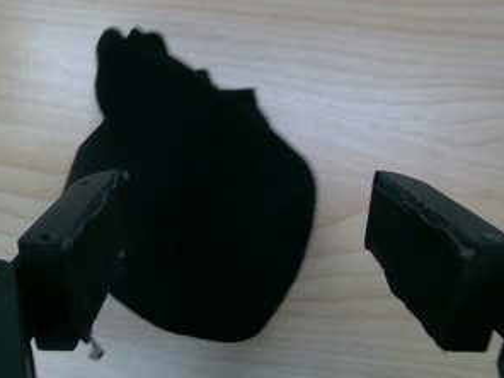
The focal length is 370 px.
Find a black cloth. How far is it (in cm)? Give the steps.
Pixel: (220, 191)
Opposite edges: (162, 328), (215, 86)
Span in the image = sqrt((215 - 162)^2 + (328 - 86)^2) = 248 px
True span ≈ 10.3 cm
Distance = focal length * true span / span in the image = 370 * 10.3 / 248 = 15.4 cm
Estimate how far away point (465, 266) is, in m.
0.07
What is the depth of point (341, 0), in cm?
15.7
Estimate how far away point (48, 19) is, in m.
0.16
